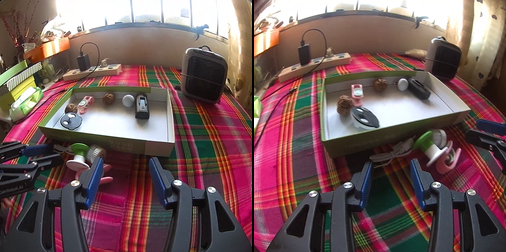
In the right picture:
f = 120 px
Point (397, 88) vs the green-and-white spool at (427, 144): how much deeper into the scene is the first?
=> 117 millimetres
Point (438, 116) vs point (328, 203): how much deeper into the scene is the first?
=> 78 millimetres
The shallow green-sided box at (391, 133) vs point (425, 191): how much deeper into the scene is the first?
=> 65 millimetres
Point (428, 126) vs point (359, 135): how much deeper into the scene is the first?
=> 37 millimetres
